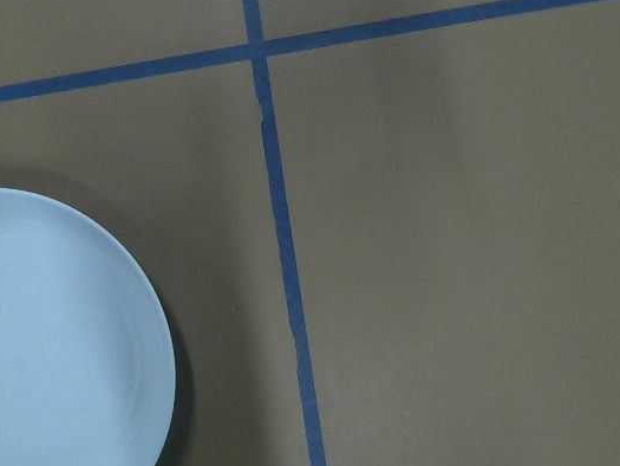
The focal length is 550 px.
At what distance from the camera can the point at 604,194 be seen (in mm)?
347

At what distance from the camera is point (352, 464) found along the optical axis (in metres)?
0.359

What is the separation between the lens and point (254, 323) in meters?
0.357

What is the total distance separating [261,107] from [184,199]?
0.078m

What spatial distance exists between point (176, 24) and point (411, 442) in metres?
0.310

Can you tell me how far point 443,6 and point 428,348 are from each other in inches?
8.56

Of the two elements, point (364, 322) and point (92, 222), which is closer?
point (92, 222)

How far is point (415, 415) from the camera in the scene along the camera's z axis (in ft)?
1.171

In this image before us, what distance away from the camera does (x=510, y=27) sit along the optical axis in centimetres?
34.3

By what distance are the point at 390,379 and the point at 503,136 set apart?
0.171m

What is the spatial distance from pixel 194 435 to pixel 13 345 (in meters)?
0.133

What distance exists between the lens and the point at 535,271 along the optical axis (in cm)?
35.0

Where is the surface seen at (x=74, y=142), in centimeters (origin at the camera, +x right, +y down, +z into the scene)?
(-15.4, -5.9, 35.4)

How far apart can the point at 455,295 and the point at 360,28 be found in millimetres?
180

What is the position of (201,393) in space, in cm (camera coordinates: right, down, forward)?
(-7.1, 10.5, 36.0)

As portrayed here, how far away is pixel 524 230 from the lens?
34.9 cm

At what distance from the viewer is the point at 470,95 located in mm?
346

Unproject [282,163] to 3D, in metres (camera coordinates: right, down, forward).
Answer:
(-0.018, -0.045, 0.351)

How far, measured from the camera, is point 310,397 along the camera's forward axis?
35.8cm
